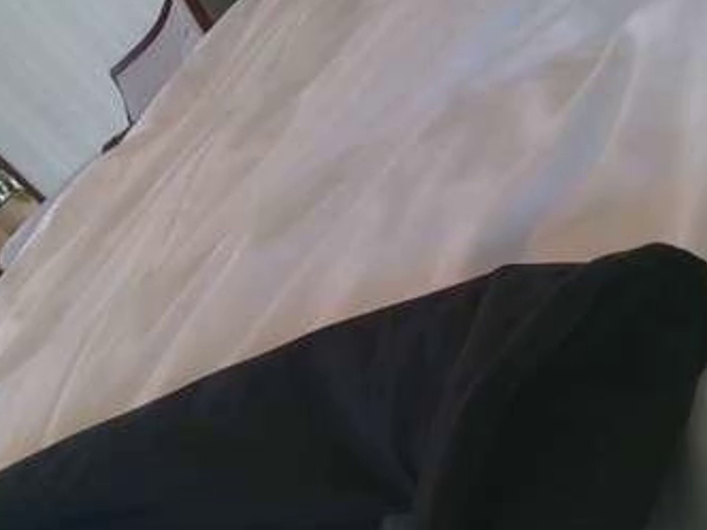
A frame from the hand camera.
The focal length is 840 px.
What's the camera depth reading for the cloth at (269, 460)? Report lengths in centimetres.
26.3 cm.
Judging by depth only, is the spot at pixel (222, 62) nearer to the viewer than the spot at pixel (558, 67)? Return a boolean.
False
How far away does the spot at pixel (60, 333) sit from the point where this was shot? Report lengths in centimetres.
Close to 62.3 cm.
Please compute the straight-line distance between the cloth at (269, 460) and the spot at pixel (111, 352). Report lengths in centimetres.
24.4 cm
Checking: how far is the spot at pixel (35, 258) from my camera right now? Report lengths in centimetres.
It's 94.1 cm away.
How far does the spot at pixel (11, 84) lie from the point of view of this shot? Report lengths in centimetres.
That's 434.0 cm.
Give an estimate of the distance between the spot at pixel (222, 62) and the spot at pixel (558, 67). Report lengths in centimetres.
That's roughly 100.0 cm.
